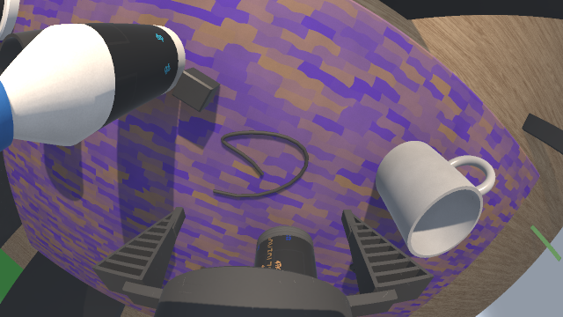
From the camera, how far is the point at column 277, row 246? (in centimeters) No need to be exact. Leave out the unit. -> 23
What's the distance to the block located at column 195, row 89 from the camera position? (in centimeters) No need to be exact. Leave out the unit. -> 17
Estimate the camera's range to the bottle located at column 84, row 79. (in centimeters) No need to be exact. Leave out the unit. -> 7
How far is the point at column 295, row 267 from where the picture was taken? (in centimeters) No need to be exact. Leave out the unit. -> 21
I'd like the distance from the camera to the mug located at column 423, row 185. (in centimeters) No need to be exact. Leave out the unit. -> 16
